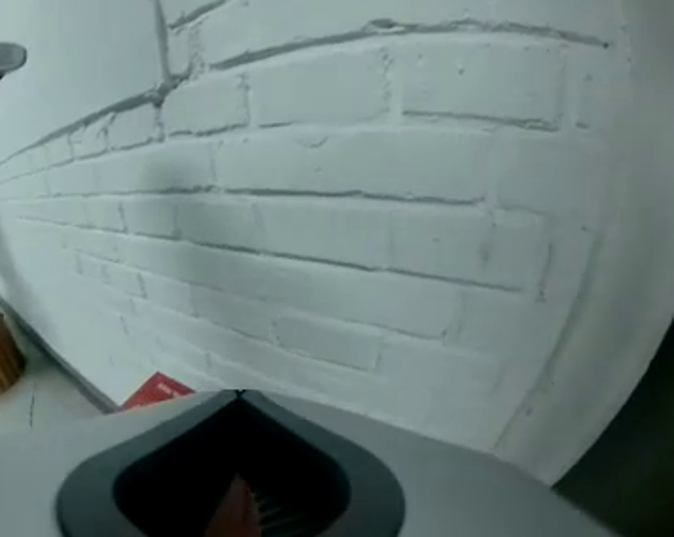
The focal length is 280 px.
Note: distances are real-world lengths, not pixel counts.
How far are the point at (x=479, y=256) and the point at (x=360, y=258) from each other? 0.100m.
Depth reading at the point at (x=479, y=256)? 0.237m.
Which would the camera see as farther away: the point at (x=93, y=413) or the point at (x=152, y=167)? The point at (x=93, y=413).
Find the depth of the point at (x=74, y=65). 0.233m.
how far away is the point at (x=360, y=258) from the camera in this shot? 0.267m.
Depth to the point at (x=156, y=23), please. 0.200m.
